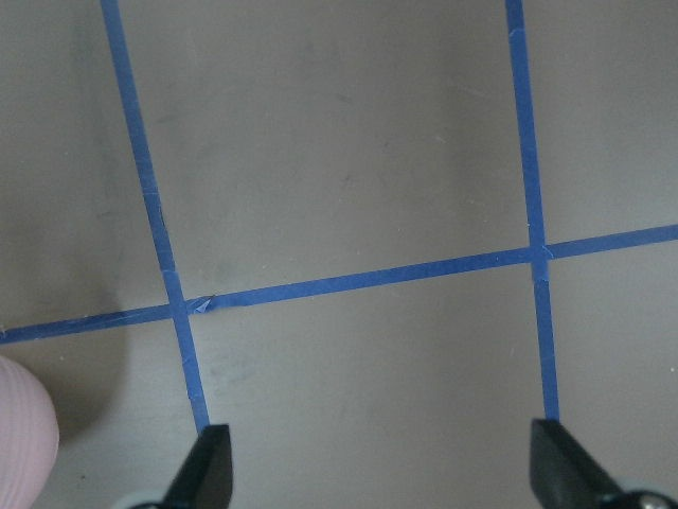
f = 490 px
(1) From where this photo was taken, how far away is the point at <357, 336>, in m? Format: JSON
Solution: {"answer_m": 0.321}
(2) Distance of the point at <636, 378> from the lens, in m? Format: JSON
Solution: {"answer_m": 0.327}
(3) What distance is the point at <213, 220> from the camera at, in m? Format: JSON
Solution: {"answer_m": 0.309}
